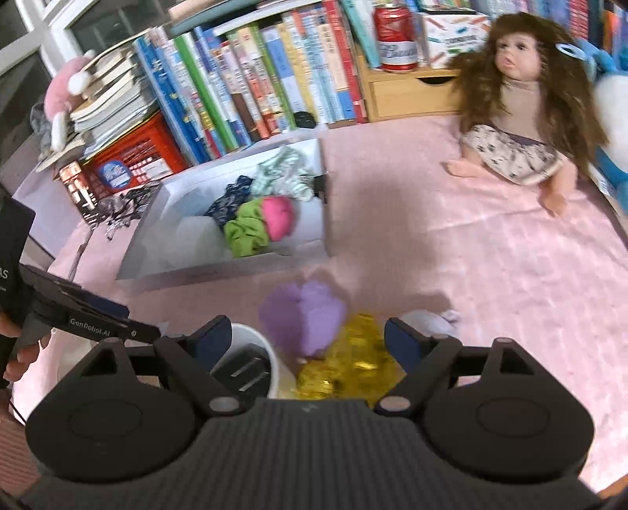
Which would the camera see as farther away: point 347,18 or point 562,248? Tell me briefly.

Point 347,18 is the more distant one.

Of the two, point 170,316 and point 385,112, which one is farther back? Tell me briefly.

Point 385,112 sits farther back.

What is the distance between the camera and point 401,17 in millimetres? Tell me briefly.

Roughly 313 millimetres from the viewpoint.

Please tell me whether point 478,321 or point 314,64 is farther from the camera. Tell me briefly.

Point 314,64 is further.

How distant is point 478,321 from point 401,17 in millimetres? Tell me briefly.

I get 415 millimetres.

